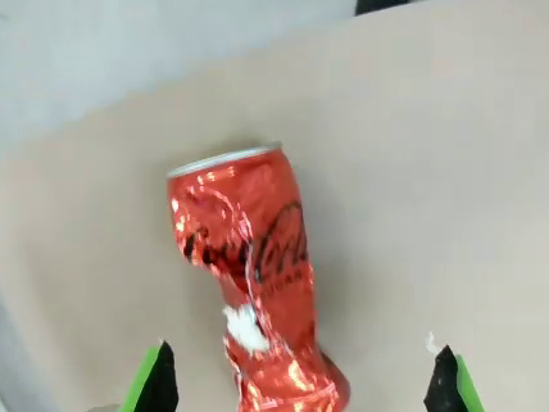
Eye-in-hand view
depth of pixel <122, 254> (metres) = 0.200
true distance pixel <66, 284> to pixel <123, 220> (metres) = 0.042
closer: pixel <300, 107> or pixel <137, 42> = pixel <300, 107>
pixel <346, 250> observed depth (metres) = 0.209
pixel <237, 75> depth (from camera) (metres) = 0.195
